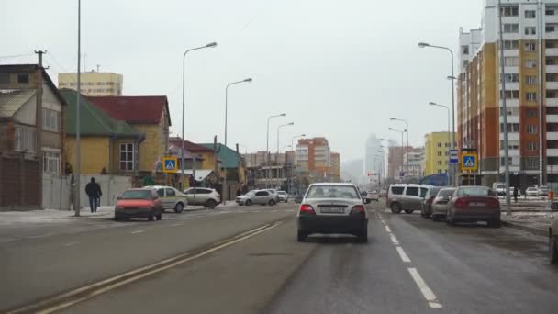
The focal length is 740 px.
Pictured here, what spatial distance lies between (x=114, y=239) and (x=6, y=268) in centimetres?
767

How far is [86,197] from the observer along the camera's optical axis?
52.6 meters

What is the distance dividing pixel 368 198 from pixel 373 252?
4.58 meters

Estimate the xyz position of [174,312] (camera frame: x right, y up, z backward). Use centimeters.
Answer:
(-113, -169, -804)

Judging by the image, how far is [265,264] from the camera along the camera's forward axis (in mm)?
12969

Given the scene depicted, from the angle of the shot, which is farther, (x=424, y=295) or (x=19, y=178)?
(x=19, y=178)

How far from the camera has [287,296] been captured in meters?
9.20

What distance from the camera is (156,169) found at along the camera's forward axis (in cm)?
6781

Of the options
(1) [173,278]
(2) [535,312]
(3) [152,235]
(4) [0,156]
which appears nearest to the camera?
(2) [535,312]

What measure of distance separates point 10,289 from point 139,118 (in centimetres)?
6011

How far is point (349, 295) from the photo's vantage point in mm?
9242

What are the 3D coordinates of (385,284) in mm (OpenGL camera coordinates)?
(1499, -1782, -10344)

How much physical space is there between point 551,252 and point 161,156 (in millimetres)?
58864

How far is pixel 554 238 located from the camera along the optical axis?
13102 millimetres

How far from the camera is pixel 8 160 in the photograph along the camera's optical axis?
1542 inches

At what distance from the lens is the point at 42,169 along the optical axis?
144 ft

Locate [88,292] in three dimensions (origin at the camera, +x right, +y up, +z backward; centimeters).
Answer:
(-249, -177, -963)

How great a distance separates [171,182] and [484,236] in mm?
54266

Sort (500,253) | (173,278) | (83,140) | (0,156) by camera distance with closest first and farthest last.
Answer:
(173,278), (500,253), (0,156), (83,140)

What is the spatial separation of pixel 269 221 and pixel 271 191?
135 ft

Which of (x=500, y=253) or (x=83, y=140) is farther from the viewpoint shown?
(x=83, y=140)

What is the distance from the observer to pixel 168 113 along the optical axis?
7362 centimetres

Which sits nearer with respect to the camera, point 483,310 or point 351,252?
point 483,310
